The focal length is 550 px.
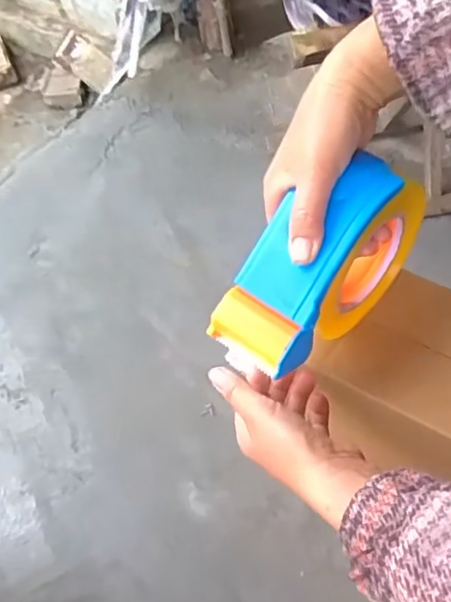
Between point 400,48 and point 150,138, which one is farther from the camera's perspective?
point 150,138

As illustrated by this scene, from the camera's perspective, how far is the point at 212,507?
1.998ft

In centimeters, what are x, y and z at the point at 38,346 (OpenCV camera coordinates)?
(-23.5, 7.1, 78.1)

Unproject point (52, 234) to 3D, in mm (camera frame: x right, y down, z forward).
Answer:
(-234, -78, 882)

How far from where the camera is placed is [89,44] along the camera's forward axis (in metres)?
1.098

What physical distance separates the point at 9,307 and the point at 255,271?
0.536 meters

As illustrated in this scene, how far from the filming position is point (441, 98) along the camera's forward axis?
0.349m

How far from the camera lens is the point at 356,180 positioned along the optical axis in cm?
37.2

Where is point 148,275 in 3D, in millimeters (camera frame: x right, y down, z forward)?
(-98, -24, 821)

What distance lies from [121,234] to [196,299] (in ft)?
0.525

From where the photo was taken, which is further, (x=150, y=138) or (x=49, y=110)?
(x=49, y=110)

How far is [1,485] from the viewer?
66.8 cm

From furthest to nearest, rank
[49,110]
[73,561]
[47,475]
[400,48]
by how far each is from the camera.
[49,110], [47,475], [73,561], [400,48]

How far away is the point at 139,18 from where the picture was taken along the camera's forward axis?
1029mm

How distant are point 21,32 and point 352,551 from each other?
116.4 cm

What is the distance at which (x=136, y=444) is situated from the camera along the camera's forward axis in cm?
67.5

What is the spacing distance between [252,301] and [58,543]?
40.4 cm

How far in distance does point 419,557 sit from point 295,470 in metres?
0.105

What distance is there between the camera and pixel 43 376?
0.745 meters

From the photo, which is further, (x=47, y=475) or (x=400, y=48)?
(x=47, y=475)

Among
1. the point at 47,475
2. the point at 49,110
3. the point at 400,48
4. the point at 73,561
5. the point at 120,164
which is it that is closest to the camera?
the point at 400,48

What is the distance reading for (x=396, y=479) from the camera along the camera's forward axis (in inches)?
11.52

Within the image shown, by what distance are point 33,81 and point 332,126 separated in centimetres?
94.6
